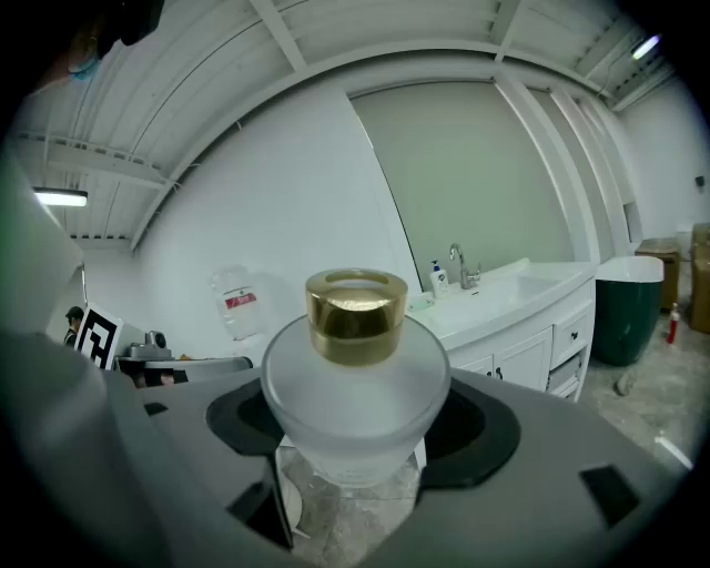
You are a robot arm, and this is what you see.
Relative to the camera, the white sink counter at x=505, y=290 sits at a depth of 29.2 in.
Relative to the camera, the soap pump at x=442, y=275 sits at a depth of 32.7 in.
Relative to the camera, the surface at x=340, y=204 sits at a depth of 38.2 in.
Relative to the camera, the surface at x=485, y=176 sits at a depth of 36.4 in.
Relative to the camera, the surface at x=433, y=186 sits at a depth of 39.1 in.
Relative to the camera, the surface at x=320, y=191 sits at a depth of 38.7 in.
